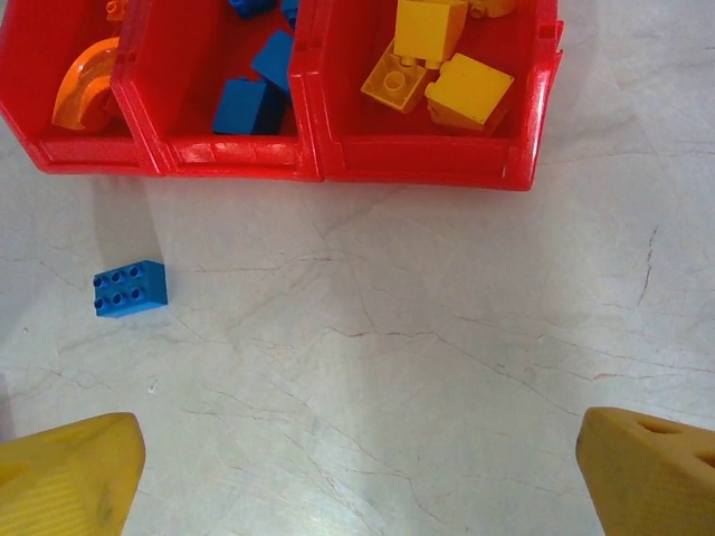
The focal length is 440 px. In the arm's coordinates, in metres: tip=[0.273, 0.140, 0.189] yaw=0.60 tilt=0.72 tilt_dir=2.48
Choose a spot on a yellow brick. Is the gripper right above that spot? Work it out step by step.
Yellow brick: pixel (430, 25)
Where the gripper would land: (434, 390)
Offset right in the picture ≈ 0.013 m
Offset up in the picture ≈ 0.202 m
Picture right, in the arm's axes = (cos(yaw), sin(yaw)) = (cos(0.60), sin(0.60)) = (0.825, 0.565)
Picture up, in the arm's axes = (-sin(yaw), cos(yaw)) = (-0.565, 0.825)
Move = offset right * picture right + offset up * picture up = 0.013 * (0.825, 0.565) + 0.202 * (-0.565, 0.825) = (-0.103, 0.174) m
New position = tip + move = (0.273, 0.140) + (-0.103, 0.174) = (0.170, 0.314) m
Length of the move = sqrt((-0.103)^2 + 0.174^2) = 0.202 m
Lined up (within 0.02 m)? 0.202 >= 0.02, so no
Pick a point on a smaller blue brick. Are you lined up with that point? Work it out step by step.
Smaller blue brick: pixel (272, 61)
Where the gripper would land: (434, 390)
Offset right in the picture ≈ -0.094 m
Offset up in the picture ≈ 0.213 m
Picture right, in the arm's axes = (cos(yaw), sin(yaw)) = (cos(0.60), sin(0.60)) = (0.825, 0.565)
Picture up, in the arm's axes = (-sin(yaw), cos(yaw)) = (-0.565, 0.825)
Move = offset right * picture right + offset up * picture up = -0.094 * (0.825, 0.565) + 0.213 * (-0.565, 0.825) = (-0.198, 0.123) m
New position = tip + move = (0.273, 0.140) + (-0.198, 0.123) = (0.075, 0.263) m
Length of the move = sqrt((-0.198)^2 + 0.123^2) = 0.233 m
Lined up (within 0.02 m)? 0.233 >= 0.02, so no
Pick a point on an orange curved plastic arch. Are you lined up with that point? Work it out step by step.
Orange curved plastic arch: pixel (83, 95)
Where the gripper would land: (434, 390)
Offset right in the picture ≈ -0.246 m
Offset up in the picture ≈ 0.214 m
Picture right, in the arm's axes = (cos(yaw), sin(yaw)) = (cos(0.60), sin(0.60)) = (0.825, 0.565)
Picture up, in the arm's axes = (-sin(yaw), cos(yaw)) = (-0.565, 0.825)
Move = offset right * picture right + offset up * picture up = -0.246 * (0.825, 0.565) + 0.214 * (-0.565, 0.825) = (-0.324, 0.038) m
New position = tip + move = (0.273, 0.140) + (-0.324, 0.038) = (-0.051, 0.178) m
Length of the move = sqrt((-0.324)^2 + 0.038^2) = 0.326 m
Lined up (within 0.02 m)? 0.326 >= 0.02, so no
